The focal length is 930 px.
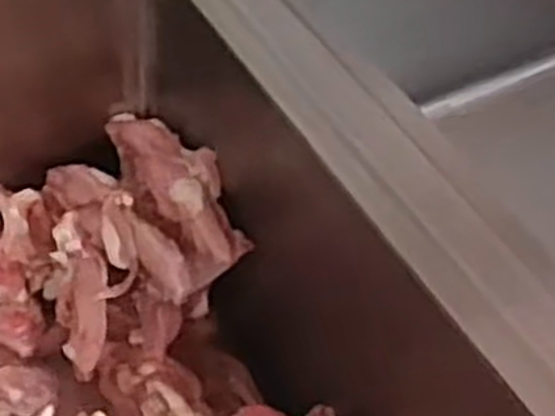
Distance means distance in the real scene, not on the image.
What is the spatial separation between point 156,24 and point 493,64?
623 millimetres

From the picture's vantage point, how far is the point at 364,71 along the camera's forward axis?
49.3 centimetres

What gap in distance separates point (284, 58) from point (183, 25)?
0.091 metres

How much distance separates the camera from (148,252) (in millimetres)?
534

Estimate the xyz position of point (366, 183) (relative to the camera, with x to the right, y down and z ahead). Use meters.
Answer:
(0.041, -0.011, 0.438)

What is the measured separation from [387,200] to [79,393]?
27.9 centimetres

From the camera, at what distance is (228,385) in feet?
1.948

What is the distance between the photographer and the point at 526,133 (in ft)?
3.970

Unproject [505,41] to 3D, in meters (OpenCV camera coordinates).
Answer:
(0.253, -0.185, 1.084)

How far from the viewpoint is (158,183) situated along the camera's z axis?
22.18 inches

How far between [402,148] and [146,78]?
229mm

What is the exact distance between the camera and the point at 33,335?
1.951ft

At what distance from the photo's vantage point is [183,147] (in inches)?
23.54

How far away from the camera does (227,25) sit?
0.506m

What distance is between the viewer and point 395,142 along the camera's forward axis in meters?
0.458

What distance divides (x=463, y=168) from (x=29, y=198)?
29.3 centimetres

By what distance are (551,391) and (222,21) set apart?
0.259 meters

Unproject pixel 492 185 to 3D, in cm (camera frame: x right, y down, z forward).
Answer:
(28.8, -2.9, 129.5)
